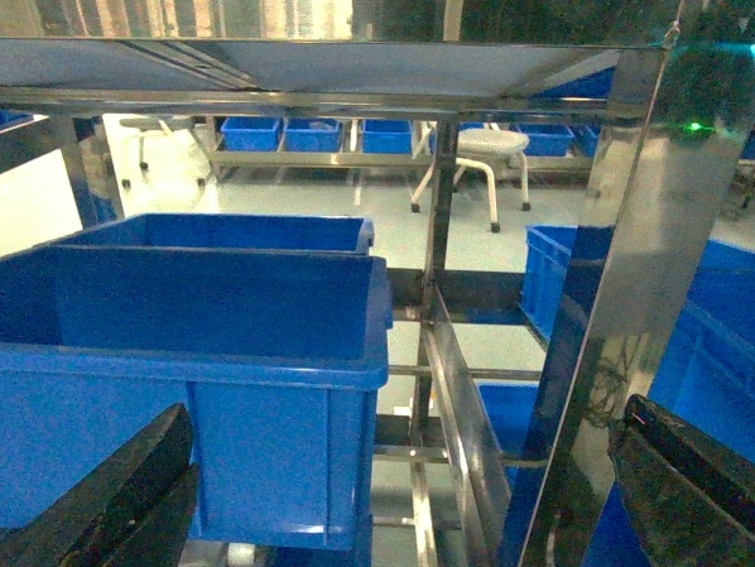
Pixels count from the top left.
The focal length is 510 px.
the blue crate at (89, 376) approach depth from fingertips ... 21.1 cm
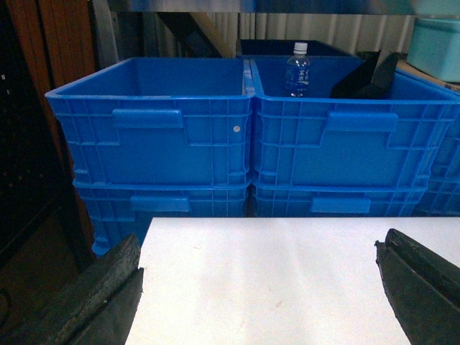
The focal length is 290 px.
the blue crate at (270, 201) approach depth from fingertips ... 35.3 cm
